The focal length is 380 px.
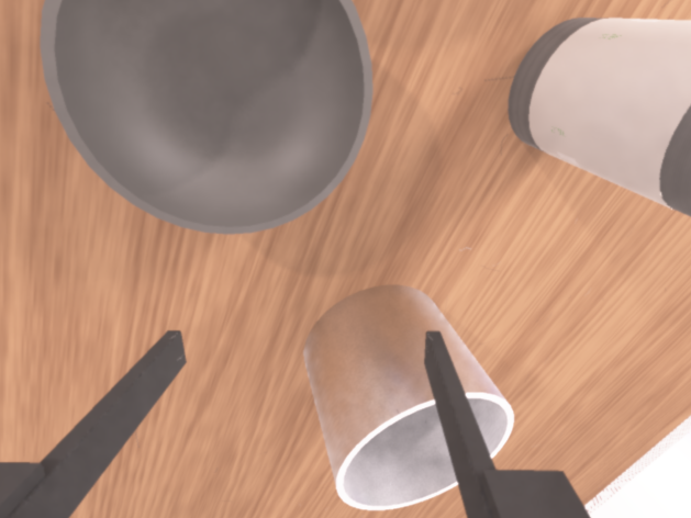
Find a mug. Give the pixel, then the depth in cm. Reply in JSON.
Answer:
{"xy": [386, 386], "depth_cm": 16.1}

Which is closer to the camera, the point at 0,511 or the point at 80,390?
the point at 0,511

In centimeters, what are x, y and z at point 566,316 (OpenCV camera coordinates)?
(16.5, 4.3, 28.2)

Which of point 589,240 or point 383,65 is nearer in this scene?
point 383,65

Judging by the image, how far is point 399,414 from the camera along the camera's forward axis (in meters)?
0.150

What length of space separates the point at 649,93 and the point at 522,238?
0.381 feet

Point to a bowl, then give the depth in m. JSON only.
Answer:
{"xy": [211, 101], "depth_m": 0.136}

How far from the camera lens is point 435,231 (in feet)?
0.665

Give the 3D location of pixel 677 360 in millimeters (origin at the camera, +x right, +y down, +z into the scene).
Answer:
(335, 103, 381)

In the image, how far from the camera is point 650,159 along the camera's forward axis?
0.386 ft

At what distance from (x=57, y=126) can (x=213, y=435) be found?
0.638ft

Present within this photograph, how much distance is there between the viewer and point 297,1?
121mm

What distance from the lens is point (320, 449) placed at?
0.286 metres

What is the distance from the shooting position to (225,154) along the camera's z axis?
0.148 meters

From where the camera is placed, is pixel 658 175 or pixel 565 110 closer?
pixel 658 175

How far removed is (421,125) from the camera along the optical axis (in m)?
0.168

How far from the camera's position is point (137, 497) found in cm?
25.5

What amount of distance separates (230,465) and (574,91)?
11.55 inches

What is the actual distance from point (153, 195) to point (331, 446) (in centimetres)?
12.9
